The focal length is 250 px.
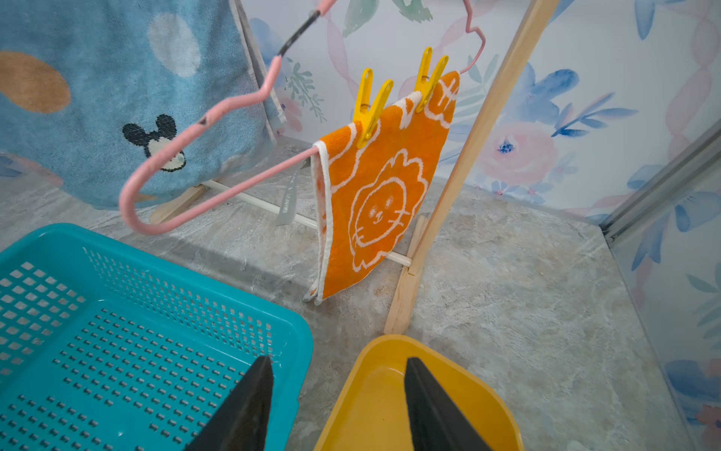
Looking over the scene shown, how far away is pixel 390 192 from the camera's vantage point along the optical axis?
0.341 meters

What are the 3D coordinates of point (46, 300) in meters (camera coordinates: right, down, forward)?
(-0.362, 0.085, 0.305)

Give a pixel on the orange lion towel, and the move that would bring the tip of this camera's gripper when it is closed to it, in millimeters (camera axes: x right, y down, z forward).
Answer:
(382,187), offset (45, -94, 215)

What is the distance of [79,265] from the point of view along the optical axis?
318 millimetres

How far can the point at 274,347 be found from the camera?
0.281m

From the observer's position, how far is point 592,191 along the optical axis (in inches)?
19.86

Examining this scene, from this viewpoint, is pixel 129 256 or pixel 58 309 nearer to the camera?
pixel 129 256

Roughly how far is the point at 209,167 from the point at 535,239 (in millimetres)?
554

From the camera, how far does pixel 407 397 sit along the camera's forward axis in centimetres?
9.3

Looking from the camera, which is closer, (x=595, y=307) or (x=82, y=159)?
(x=82, y=159)

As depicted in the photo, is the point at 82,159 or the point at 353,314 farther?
the point at 353,314

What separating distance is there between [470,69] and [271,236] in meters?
0.444

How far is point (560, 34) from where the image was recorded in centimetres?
37.7

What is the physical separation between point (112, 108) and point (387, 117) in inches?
10.94

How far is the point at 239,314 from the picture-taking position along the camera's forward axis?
27.2 centimetres

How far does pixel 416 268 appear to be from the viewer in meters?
0.383

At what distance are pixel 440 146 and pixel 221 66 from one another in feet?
0.925

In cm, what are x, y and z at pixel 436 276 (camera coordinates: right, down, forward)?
(15.0, 7.8, 41.1)
